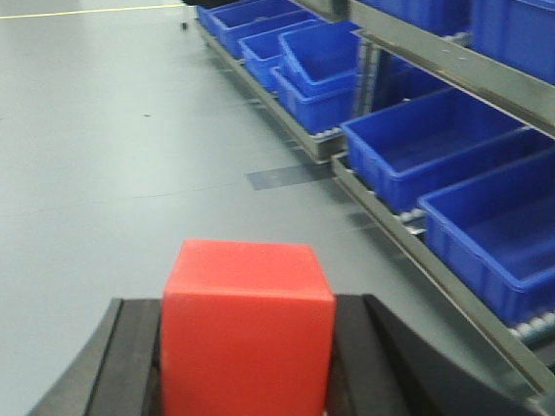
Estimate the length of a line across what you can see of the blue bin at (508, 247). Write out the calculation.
Actual size ≈ 37.3 cm
Endpoints: (482, 175), (533, 315)
Size in the image = √((533 − 482)² + (315 − 175)²) = 149 px
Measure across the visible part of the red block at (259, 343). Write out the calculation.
Actual size ≈ 3.4 cm
Endpoints: (161, 339), (330, 347)
Size in the image = √((330 − 161)² + (347 − 339)²) = 169 px
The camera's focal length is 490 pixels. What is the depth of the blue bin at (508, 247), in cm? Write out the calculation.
Depth = focal length × actual size ÷ size in the image = 490 × 37.3 ÷ 149 = 122.7 cm
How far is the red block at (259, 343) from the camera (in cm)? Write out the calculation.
Depth = focal length × actual size ÷ size in the image = 490 × 3.4 ÷ 169 = 9.9 cm
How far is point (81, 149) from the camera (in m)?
2.269
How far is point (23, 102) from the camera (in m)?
2.706
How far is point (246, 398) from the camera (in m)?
0.103
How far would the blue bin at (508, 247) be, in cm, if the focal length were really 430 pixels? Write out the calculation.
Depth = focal length × actual size ÷ size in the image = 430 × 37.3 ÷ 149 = 107.6 cm
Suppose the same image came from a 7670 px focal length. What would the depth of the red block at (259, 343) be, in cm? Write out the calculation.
Depth = focal length × actual size ÷ size in the image = 7670 × 3.4 ÷ 169 = 154.3 cm
